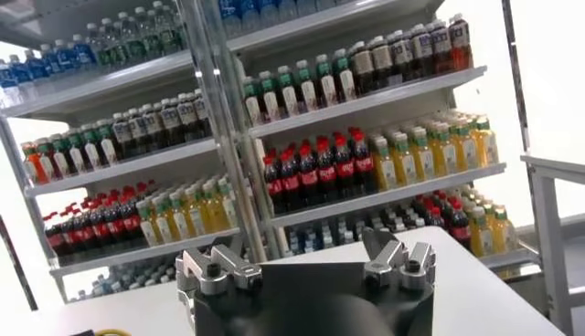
Say the depth of the spot at pixel (121, 236). Answer in a sentence.
Answer:
In this image, the depth of the spot at pixel (121, 236) is roughly 126 centimeters.
distance from camera to the spot at pixel (406, 118)? Answer in a sentence.
Answer:
The spot at pixel (406, 118) has a depth from the camera of 141 centimeters.
Taking 62 centimeters as the threshold, is the spot at pixel (503, 262) beyond it from the camera? (yes/no)
Answer:
yes
Compute the depth difference, the spot at pixel (529, 115) minus the spot at pixel (227, 199). Answer in a sentence.
Answer:
The spot at pixel (529, 115) is farther from the camera than the spot at pixel (227, 199) by 26 centimeters.
Give the depth of the spot at pixel (37, 95) relative to the camera. Answer in a sentence.
Answer:
Relative to the camera, the spot at pixel (37, 95) sits at a depth of 127 centimeters.
